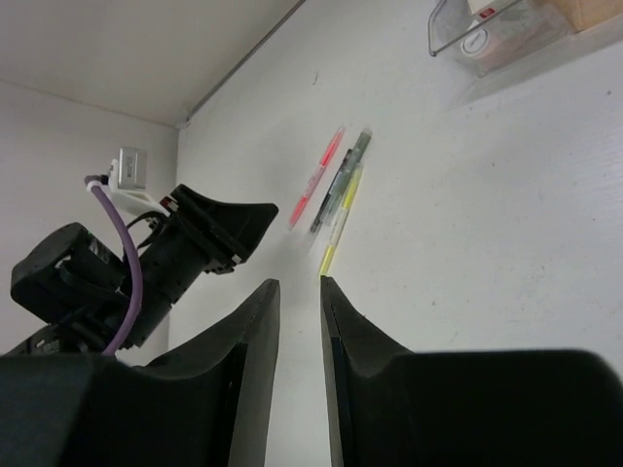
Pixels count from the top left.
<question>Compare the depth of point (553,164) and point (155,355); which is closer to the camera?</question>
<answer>I'd say point (553,164).</answer>
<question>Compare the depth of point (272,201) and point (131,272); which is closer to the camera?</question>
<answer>I'd say point (131,272).</answer>
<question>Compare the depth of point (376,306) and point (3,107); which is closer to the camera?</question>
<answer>I'd say point (376,306).</answer>
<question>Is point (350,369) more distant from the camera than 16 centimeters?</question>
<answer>No.</answer>
